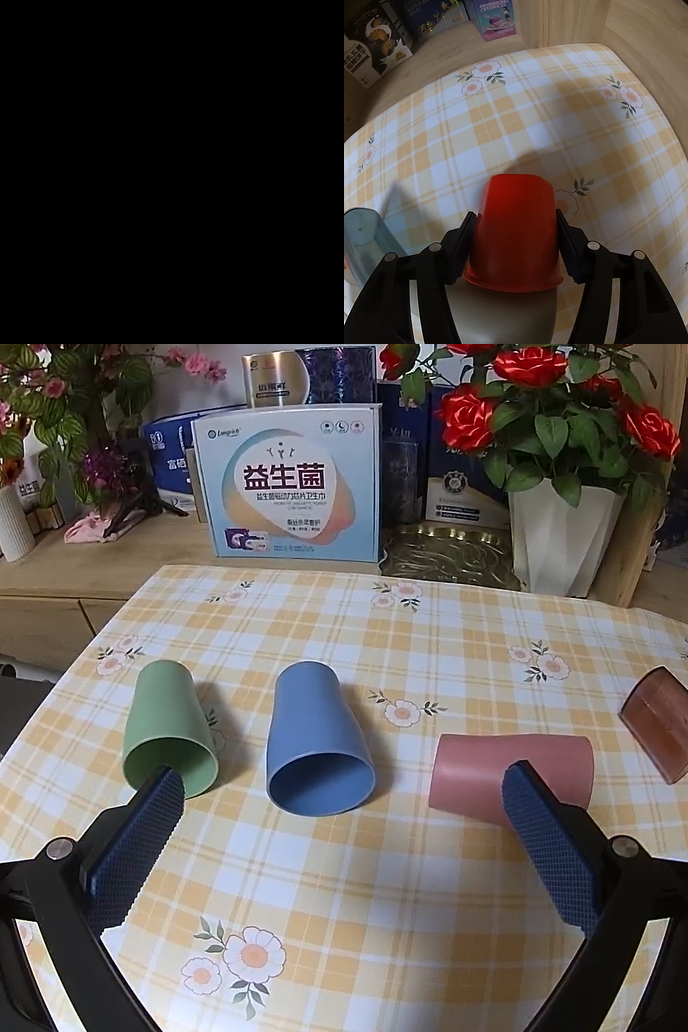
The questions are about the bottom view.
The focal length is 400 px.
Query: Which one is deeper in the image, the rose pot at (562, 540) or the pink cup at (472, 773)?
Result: The rose pot.
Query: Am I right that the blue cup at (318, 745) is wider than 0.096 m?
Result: No.
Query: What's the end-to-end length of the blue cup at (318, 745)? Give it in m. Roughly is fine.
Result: Around 0.12 m.
